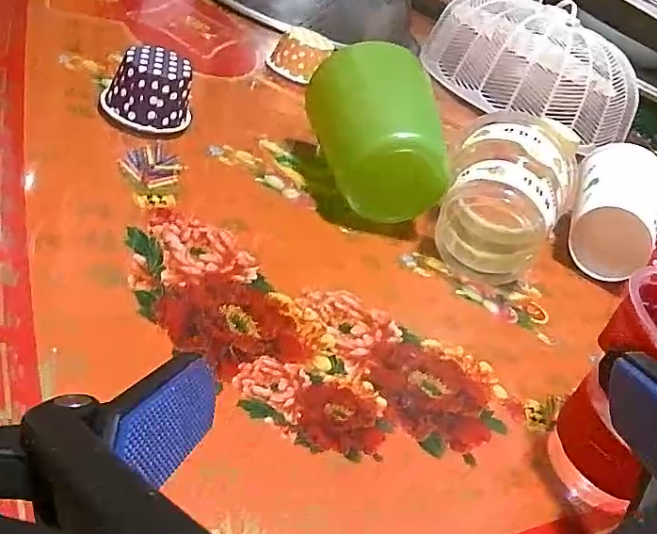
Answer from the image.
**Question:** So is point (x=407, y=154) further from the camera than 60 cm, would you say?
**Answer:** Nope.

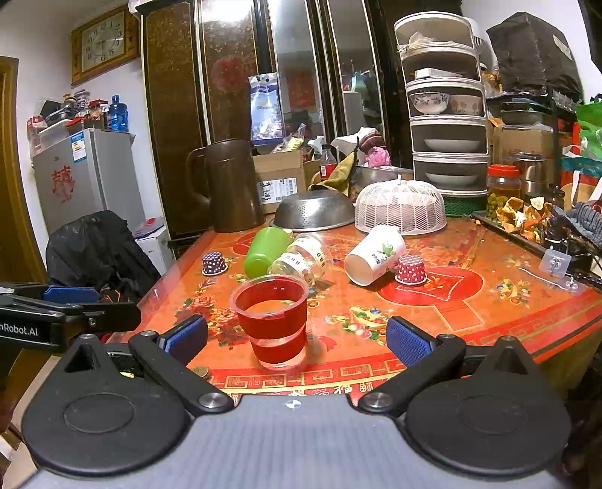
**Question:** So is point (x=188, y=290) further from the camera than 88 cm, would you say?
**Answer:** Nope.

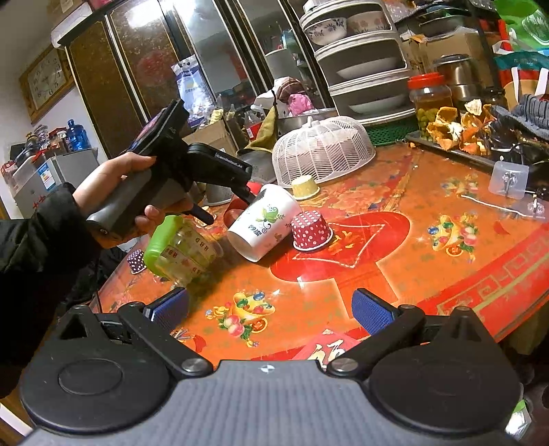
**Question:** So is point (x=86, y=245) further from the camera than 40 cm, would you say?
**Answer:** Nope.

